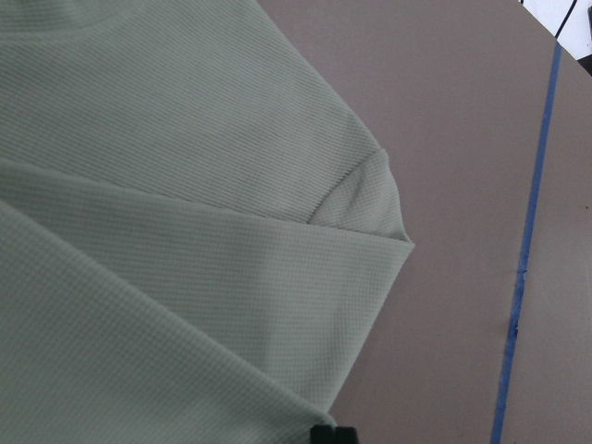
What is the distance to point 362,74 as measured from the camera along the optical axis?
259 mm

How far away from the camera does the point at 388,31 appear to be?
27.5cm

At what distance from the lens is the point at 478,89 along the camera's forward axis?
1.032 ft

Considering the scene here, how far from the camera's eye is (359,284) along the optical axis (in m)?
0.230

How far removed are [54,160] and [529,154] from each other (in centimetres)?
32.7

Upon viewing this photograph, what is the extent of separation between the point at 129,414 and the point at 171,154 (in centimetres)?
10.7

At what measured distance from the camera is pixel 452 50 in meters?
0.306

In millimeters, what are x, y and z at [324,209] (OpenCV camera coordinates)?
(15, -6, 230)

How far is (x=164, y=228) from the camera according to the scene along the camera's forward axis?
185 millimetres

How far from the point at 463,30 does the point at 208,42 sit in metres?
0.205

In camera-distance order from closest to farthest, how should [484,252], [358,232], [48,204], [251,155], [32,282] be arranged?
1. [32,282]
2. [48,204]
3. [251,155]
4. [358,232]
5. [484,252]

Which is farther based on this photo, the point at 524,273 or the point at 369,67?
the point at 524,273

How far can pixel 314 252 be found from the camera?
218 millimetres

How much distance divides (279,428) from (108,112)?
5.70 inches

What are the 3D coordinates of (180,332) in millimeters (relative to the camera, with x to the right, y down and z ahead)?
(-40, 39, 147)

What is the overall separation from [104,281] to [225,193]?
74 mm

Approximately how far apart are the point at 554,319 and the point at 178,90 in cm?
31.1

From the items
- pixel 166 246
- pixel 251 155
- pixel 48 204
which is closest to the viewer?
pixel 48 204

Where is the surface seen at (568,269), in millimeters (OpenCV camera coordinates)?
(218, 39, 342)

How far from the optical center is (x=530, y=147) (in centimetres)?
33.8

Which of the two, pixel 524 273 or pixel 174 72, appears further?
pixel 524 273

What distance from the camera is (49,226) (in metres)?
0.165
